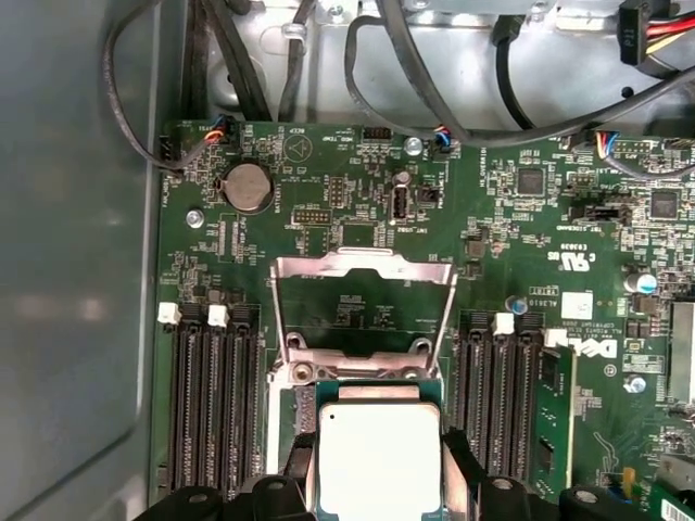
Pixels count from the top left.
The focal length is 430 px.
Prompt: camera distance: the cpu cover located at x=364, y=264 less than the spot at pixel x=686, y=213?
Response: yes

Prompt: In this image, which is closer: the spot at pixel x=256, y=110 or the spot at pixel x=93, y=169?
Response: the spot at pixel x=93, y=169

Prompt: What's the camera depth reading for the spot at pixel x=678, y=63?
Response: 17.5 centimeters

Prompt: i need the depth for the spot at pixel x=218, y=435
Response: 18.7 centimeters

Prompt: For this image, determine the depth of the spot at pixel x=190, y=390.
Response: 18.8 centimeters

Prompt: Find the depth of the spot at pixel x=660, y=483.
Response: 16.3 centimeters

